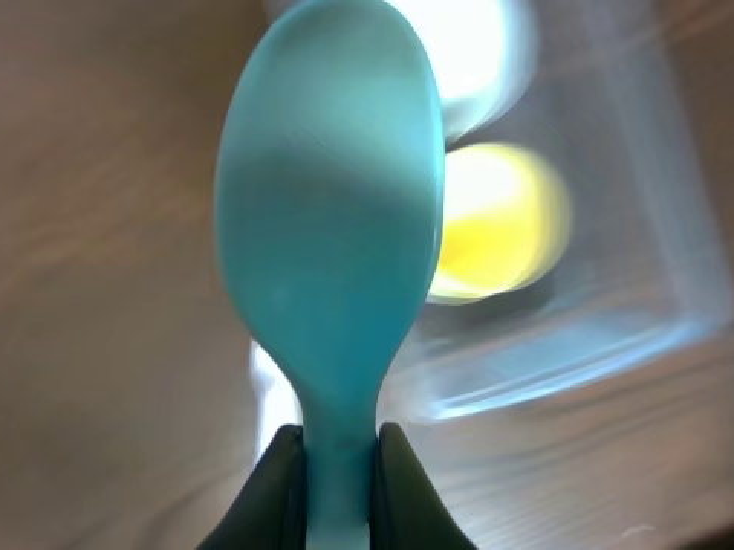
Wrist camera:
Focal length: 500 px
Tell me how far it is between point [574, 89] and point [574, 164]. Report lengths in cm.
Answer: 6.1 cm
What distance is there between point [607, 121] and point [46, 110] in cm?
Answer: 43.4 cm
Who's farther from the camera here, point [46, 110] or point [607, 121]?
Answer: Point [607, 121]
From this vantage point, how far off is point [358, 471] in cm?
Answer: 8.3 cm
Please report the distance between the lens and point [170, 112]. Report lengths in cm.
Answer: 36.1 cm
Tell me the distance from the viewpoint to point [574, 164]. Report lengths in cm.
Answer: 40.6 cm
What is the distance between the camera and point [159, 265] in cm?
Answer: 35.6 cm
